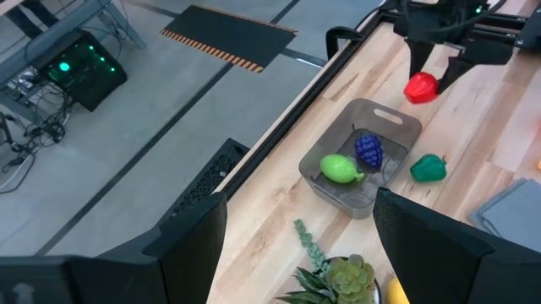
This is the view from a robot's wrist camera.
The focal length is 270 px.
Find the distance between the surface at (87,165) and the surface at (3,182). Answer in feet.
Approx. 2.7 ft
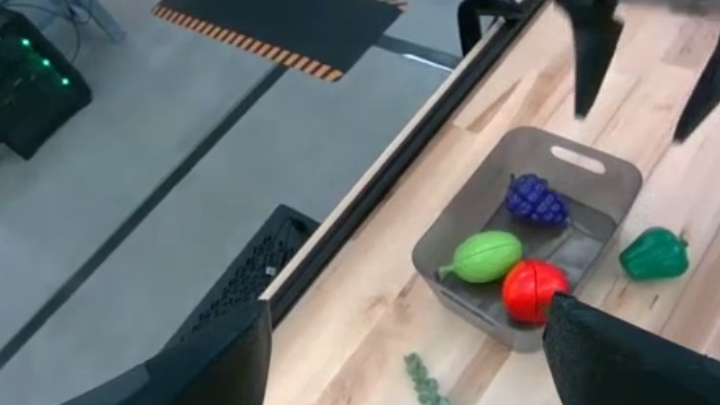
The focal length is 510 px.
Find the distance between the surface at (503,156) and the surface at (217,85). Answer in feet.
Approx. 6.7 ft
